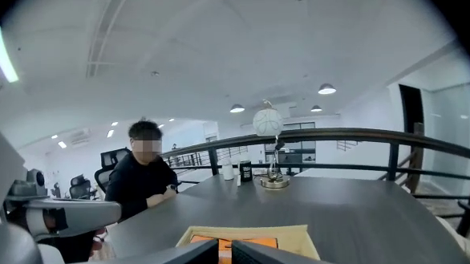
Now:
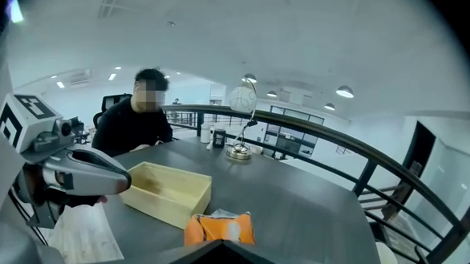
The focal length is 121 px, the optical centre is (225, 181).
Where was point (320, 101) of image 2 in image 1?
[305, 107]
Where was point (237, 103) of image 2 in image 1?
[266, 127]
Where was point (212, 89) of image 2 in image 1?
[205, 127]
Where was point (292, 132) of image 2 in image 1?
[289, 145]
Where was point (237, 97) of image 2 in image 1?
[266, 121]
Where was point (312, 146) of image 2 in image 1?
[313, 151]
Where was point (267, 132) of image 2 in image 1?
[266, 153]
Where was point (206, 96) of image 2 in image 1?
[201, 136]
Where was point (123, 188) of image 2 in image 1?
moved
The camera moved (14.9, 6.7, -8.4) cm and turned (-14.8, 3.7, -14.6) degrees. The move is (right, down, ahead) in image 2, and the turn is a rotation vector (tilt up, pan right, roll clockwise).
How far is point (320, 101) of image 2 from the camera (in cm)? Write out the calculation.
Match in image 1: (305, 107)
Lens distortion: too large to triangulate
Depth by eye ≈ 375.9 cm
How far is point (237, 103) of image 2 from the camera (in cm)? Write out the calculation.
Match in image 1: (266, 127)
Lens distortion: too large to triangulate
Depth by eye ≈ 47.9 cm
